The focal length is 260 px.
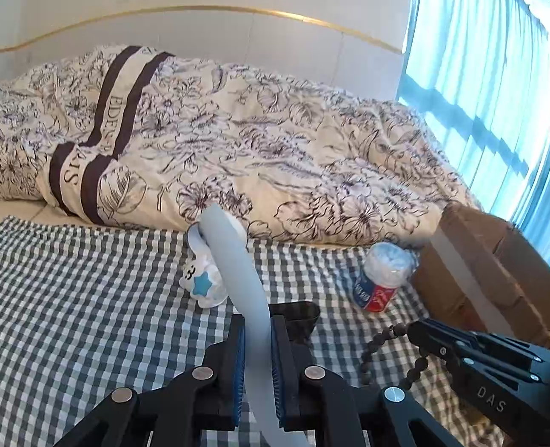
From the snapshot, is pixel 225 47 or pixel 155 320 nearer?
pixel 155 320

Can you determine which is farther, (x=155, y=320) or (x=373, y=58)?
(x=373, y=58)

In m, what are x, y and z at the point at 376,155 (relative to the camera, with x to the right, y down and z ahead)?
(0.240, -0.166, 0.577)

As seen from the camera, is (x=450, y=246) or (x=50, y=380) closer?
(x=50, y=380)

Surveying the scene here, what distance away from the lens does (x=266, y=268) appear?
37.4 centimetres

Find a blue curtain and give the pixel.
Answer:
[512, 72]

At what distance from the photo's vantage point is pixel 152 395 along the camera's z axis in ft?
0.20

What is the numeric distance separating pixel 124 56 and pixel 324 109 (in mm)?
574

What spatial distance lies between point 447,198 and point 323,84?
1.558 ft

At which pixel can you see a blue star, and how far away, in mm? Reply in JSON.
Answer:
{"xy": [204, 284], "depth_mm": 279}

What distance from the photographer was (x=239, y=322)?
0.11 metres

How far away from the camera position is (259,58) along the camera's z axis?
969 mm

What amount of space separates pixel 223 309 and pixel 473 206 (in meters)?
0.58

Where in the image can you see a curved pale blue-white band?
[244,288]

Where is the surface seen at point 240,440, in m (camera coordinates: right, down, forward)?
(-0.026, 0.182, 0.164)

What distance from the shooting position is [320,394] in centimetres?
6.4

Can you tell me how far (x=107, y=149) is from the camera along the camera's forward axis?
0.50 m

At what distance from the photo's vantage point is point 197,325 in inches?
10.56

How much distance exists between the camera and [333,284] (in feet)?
1.19

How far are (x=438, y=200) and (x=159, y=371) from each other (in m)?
0.58
